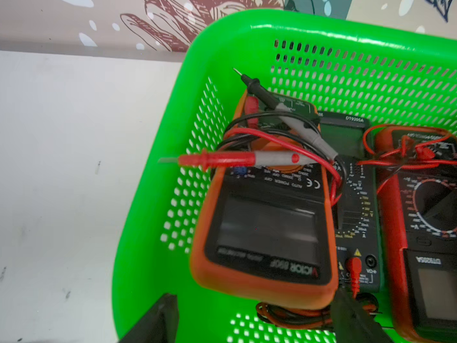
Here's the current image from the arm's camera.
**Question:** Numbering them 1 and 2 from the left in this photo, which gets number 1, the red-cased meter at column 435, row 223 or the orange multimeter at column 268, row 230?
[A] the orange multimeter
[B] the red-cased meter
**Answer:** A

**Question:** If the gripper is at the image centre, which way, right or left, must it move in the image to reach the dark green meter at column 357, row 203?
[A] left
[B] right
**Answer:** B

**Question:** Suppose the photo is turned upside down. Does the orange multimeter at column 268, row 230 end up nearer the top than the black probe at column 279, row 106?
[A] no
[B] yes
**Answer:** B

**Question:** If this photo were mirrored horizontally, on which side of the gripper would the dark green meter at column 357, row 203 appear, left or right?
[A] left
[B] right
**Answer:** A

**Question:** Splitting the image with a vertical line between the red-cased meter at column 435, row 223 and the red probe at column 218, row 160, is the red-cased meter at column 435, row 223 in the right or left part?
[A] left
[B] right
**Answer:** B

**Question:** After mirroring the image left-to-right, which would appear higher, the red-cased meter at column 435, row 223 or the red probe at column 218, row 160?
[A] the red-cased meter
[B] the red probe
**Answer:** B

